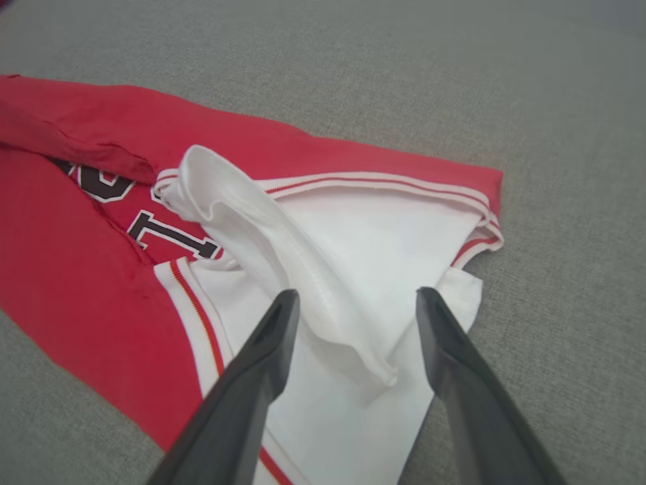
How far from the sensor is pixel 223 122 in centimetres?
20.3

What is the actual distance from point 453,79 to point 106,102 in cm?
21.6

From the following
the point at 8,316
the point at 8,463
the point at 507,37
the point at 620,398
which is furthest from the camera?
the point at 507,37

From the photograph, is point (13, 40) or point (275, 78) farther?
point (13, 40)

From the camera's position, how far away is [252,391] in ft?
0.237

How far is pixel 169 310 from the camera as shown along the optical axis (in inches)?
6.36

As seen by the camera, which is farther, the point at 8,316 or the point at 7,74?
the point at 7,74

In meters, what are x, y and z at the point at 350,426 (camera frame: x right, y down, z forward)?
(0.011, 0.073, 0.127)

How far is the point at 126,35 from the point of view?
0.998 feet

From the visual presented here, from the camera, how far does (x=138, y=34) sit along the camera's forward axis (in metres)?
0.301

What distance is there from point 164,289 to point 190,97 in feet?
0.471

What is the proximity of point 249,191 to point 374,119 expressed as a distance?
106 millimetres

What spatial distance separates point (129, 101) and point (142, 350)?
14.8 cm

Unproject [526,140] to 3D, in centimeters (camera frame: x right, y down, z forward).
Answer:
(11.7, -5.9, 18.6)

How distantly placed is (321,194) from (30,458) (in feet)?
0.614

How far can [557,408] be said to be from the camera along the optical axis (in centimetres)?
12.2

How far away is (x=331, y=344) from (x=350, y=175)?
0.257ft

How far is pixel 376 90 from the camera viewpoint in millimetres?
220

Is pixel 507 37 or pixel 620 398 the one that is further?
pixel 507 37

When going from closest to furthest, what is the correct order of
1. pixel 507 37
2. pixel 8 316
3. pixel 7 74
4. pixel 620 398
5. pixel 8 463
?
pixel 620 398, pixel 8 463, pixel 8 316, pixel 507 37, pixel 7 74

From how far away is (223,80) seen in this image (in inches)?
9.69

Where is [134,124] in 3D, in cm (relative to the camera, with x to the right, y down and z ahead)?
(-10.7, -6.6, 20.3)

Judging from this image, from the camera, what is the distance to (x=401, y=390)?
0.129 metres
